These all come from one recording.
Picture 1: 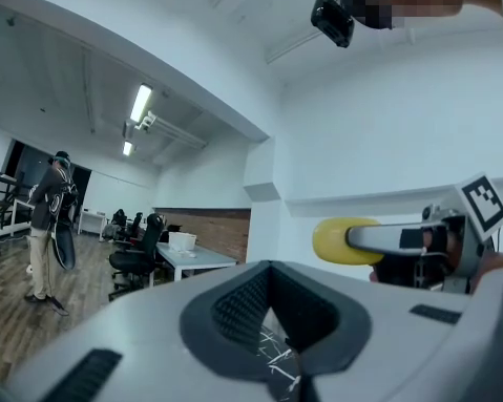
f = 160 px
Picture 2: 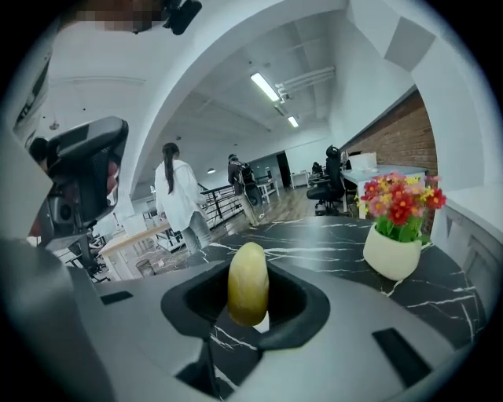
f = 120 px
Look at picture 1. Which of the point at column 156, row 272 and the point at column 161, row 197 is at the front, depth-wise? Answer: the point at column 156, row 272
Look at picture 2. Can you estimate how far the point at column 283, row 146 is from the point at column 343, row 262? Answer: 5.86 metres
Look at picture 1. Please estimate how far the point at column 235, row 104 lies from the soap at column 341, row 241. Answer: 1.42 metres
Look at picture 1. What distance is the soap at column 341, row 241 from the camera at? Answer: 0.15 metres
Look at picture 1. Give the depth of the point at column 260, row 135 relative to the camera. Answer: 1.56 metres
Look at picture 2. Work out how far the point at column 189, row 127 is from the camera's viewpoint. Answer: 3.23 metres
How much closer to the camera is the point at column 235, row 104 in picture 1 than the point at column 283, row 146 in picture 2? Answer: 3.94 metres
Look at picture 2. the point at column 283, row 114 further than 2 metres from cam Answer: yes
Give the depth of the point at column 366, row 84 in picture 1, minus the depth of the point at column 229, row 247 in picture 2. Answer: 0.58 metres
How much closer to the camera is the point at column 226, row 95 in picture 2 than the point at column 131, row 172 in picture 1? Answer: 2.65 metres
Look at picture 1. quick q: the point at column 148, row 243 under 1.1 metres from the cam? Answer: no
